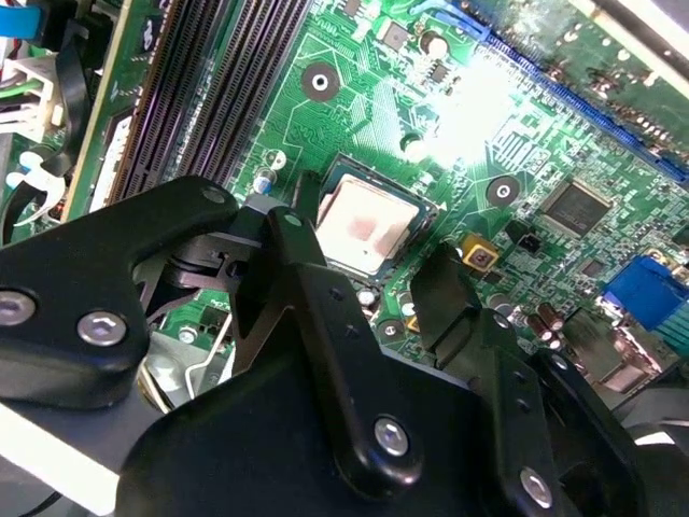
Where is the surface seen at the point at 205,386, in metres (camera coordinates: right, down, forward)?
(-0.063, 0.059, 0.194)

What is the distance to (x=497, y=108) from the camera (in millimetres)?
138

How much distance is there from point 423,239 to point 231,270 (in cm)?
8.1

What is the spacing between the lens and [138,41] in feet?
0.333

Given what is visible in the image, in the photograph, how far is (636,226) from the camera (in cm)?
16.3

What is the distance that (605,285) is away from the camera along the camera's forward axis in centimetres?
17.7

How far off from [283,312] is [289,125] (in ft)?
0.244

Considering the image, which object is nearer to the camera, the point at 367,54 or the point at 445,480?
the point at 445,480

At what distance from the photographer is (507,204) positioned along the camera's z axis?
0.513ft

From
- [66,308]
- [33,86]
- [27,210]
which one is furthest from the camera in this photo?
[27,210]

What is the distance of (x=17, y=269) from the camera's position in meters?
0.065

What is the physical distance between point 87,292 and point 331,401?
42mm

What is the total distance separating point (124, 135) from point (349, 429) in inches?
4.22

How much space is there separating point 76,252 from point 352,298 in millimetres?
52

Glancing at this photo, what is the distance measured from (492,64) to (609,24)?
73mm

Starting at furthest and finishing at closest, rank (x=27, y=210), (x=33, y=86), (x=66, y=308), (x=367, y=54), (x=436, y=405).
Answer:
(x=27, y=210) > (x=367, y=54) > (x=33, y=86) > (x=436, y=405) > (x=66, y=308)

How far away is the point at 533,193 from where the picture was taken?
15.5 centimetres

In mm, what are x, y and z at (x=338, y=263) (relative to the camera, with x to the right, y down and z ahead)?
(-2, 3, 158)

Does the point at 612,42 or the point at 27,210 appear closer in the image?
the point at 612,42

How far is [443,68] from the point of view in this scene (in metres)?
0.131

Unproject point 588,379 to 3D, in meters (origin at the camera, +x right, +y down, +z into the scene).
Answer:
(0.097, 0.049, 0.167)

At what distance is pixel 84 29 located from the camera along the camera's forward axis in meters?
0.104

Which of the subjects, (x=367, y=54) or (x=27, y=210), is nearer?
(x=367, y=54)
